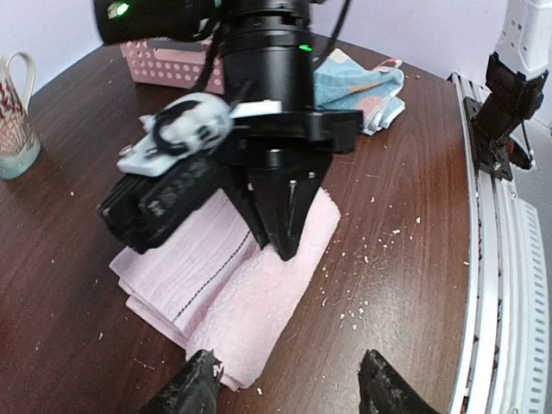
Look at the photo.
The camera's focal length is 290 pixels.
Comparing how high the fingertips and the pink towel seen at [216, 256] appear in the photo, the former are lower.
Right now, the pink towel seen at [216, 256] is 14 cm from the gripper tips.
